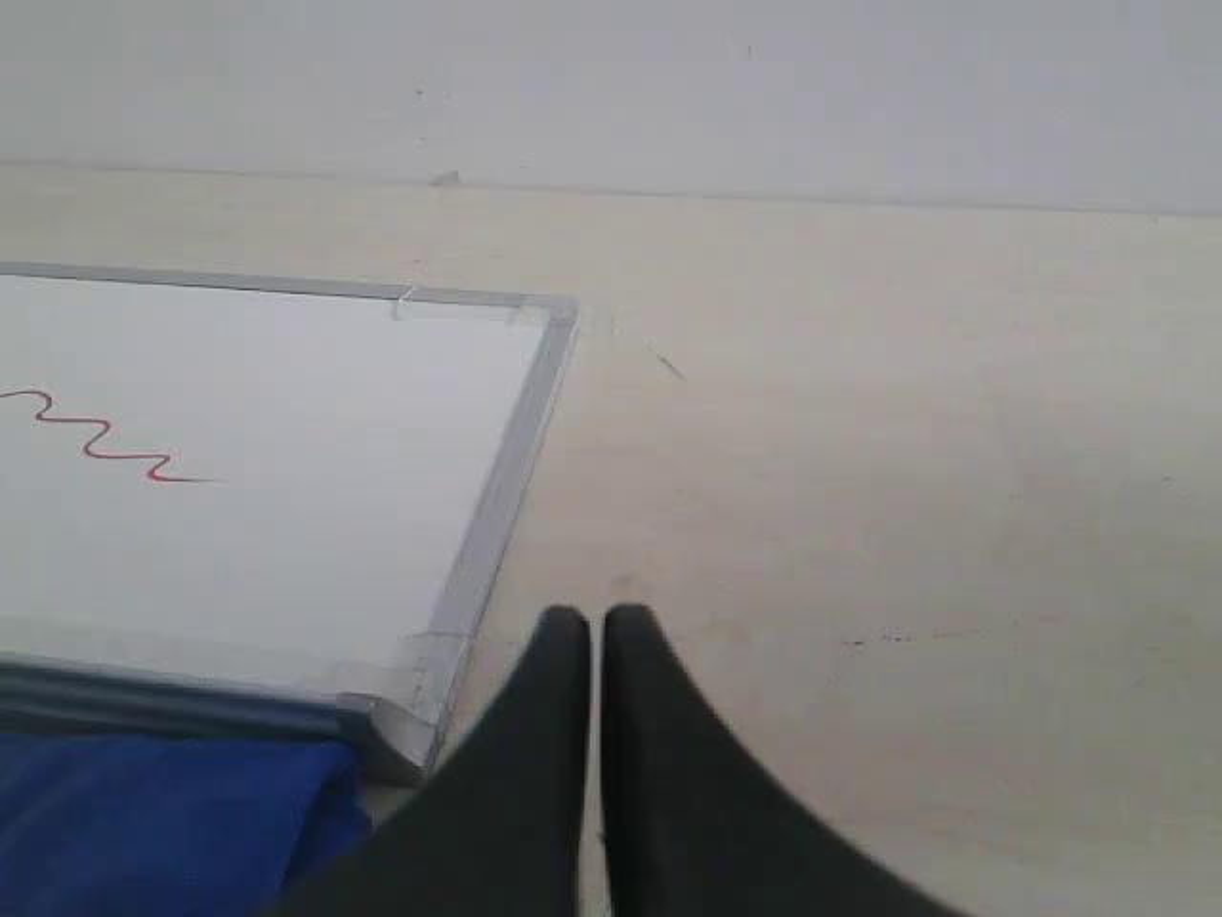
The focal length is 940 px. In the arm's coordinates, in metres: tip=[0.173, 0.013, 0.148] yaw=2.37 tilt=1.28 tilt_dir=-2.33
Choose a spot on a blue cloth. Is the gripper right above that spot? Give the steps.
Blue cloth: pixel (125, 826)
Spot straight below the gripper: below the image
Error right in the image ≈ -0.134 m
Error up in the image ≈ 0.062 m
Image right, in the arm's axes = (cos(yaw), sin(yaw)) = (cos(2.37), sin(2.37)) = (-0.717, 0.697)
Image up, in the arm's axes = (-sin(yaw), cos(yaw)) = (-0.697, -0.717)
Move = error right × image right + error up × image up = -0.134 × (-0.717, 0.697) + 0.062 × (-0.697, -0.717) = (0.053, -0.138) m
New position = tip + move = (0.173, 0.013) + (0.053, -0.138) = (0.226, -0.125) m
Length of the move = √(0.053² + (-0.138)²) = 0.148 m
Lined up (within 0.02 m)? 0.148 ≥ 0.02, so no
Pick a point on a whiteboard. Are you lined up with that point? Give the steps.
Whiteboard: pixel (264, 476)
Spot straight below the gripper: below the image
Error right in the image ≈ -0.154 m
Error up in the image ≈ 0.239 m
Image right, in the arm's axes = (cos(yaw), sin(yaw)) = (cos(2.37), sin(2.37)) = (-0.717, 0.697)
Image up, in the arm's axes = (-sin(yaw), cos(yaw)) = (-0.697, -0.717)
Move = error right × image right + error up × image up = -0.154 × (-0.717, 0.697) + 0.239 × (-0.697, -0.717) = (-0.056, -0.279) m
New position = tip + move = (0.173, 0.013) + (-0.056, -0.279) = (0.117, -0.266) m
Length of the move = √((-0.056)² + (-0.279)²) = 0.285 m
Lined up (within 0.02 m)? 0.285 ≥ 0.02, so no
